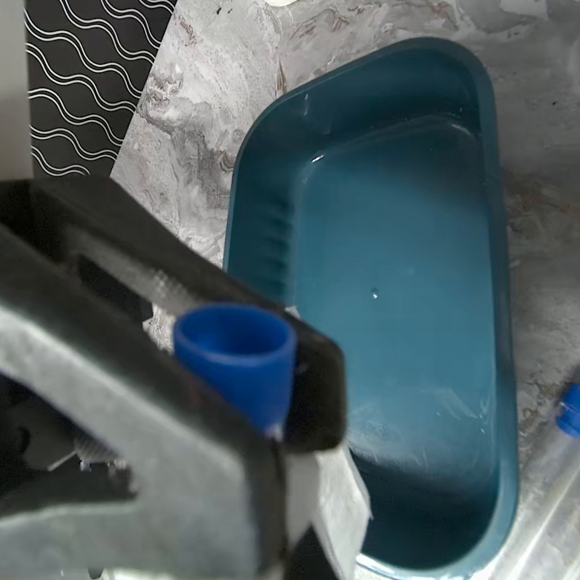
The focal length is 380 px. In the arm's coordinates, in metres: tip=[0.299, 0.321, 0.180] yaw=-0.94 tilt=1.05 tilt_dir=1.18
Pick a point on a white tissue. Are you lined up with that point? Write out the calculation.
White tissue: pixel (335, 499)
Where the gripper would land if lowered vertically: (443, 434)
Gap right in the picture ≈ 0.028 m (measured parallel to the ground, though from here the point appears left of the landing spot)
Gap up in the picture ≈ -0.003 m
Picture right, in the arm's axes = (cos(yaw), sin(yaw)) = (cos(-0.94), sin(-0.94)) = (0.590, -0.808)
Picture up, in the arm's axes = (-sin(yaw), cos(yaw)) = (0.808, 0.590)
Move = gap right × picture right + gap up × picture up = 0.028 × (0.590, -0.808) + (-0.003) × (0.808, 0.590) = (0.014, -0.024) m
Target = tip + move = (0.299, 0.321) + (0.014, -0.024) = (0.313, 0.297) m
Distance to move = √(0.014² + (-0.024)²) = 0.028 m
Lined up (within 0.02 m)? 0.028 ≥ 0.02, so no
